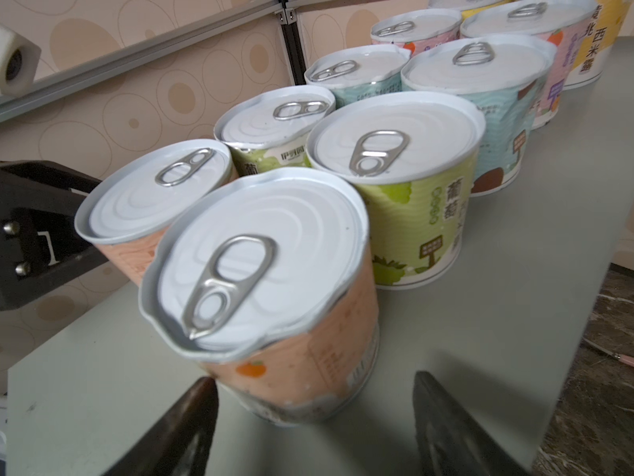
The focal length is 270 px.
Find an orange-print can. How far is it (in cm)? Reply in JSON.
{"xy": [128, 210], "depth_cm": 11.9}
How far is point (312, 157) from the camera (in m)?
0.12
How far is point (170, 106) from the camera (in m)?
0.59
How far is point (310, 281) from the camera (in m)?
0.07
